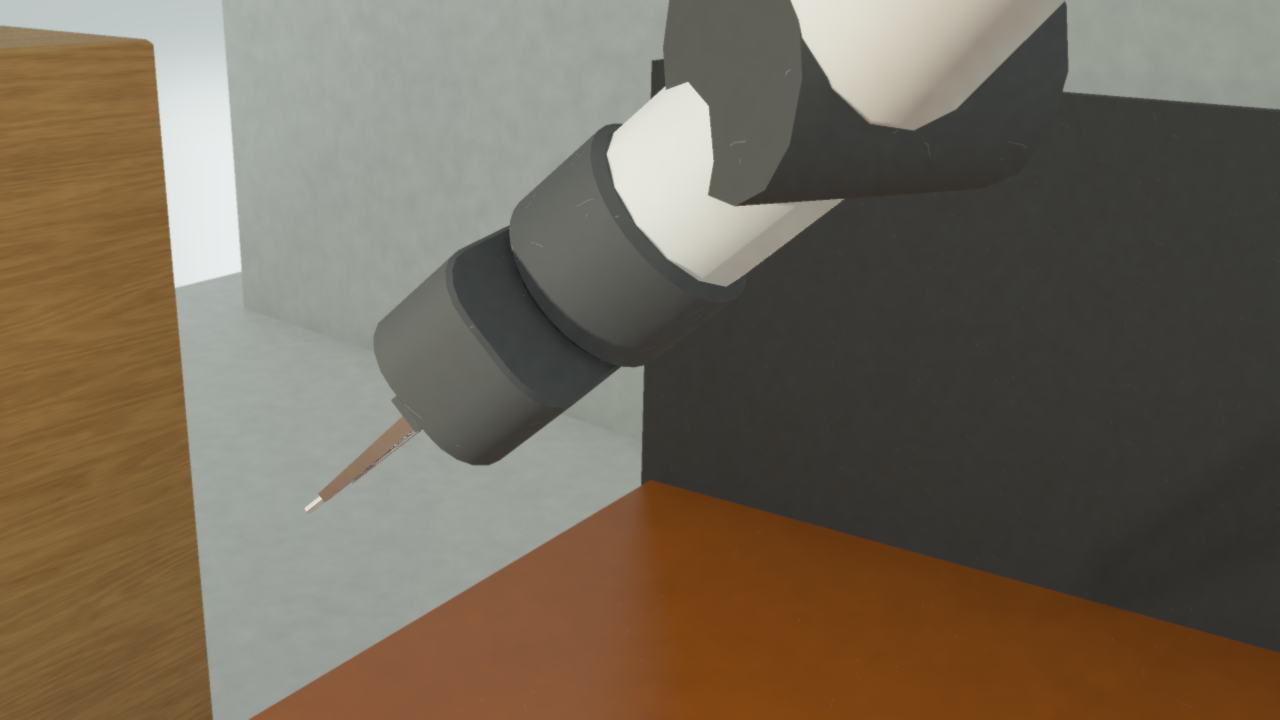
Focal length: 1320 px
Query: Estimate the distance that separates the surface at <94, 58> and the surface at <910, 157>. Round it. Reply in plain English.
Result: They're about 36 in apart.
Query: From where the camera sits, does the surface at <915, 669> lie nearer than the surface at <910, 157>? (Y/N)
Result: N.
Query: Is the surface at <712, 77> or is the surface at <94, 58> the farther one from the camera? Reply in plain English.
Result: The surface at <94, 58> is the more distant one.
